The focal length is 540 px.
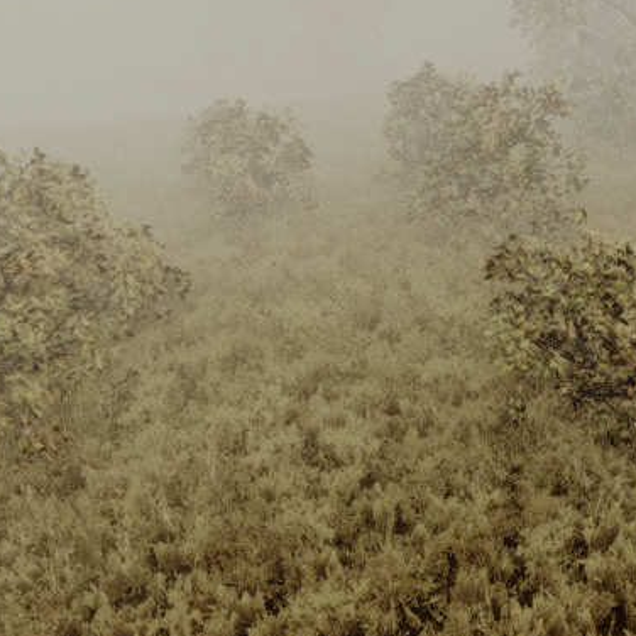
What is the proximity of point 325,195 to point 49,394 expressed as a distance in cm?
952

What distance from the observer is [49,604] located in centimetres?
454

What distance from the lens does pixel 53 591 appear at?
14.6 feet

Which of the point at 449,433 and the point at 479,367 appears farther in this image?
the point at 479,367

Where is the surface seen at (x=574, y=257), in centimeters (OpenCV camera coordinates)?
(265, -63, 526)

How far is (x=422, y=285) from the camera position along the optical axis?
771 centimetres

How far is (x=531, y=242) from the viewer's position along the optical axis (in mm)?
5043

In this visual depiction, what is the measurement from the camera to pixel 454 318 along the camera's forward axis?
24.8ft

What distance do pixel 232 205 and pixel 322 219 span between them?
2.96 meters

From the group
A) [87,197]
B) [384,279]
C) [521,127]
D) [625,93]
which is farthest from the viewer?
[625,93]

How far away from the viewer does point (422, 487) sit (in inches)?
190

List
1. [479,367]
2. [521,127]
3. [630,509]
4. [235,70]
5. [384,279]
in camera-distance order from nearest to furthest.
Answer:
[630,509] < [479,367] < [384,279] < [521,127] < [235,70]

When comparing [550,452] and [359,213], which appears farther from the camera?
[359,213]

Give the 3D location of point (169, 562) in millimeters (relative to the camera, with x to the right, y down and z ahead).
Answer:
(-1191, 2017, 4863)

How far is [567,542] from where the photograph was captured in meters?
4.33

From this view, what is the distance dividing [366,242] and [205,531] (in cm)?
675

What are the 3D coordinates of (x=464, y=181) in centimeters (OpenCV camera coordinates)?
(265, -246, 929)

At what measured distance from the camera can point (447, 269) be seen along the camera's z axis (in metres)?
8.41

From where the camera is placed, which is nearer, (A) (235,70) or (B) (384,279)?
(B) (384,279)

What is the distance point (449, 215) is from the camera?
405 inches

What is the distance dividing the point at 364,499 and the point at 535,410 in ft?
6.24

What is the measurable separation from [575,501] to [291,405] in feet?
10.1
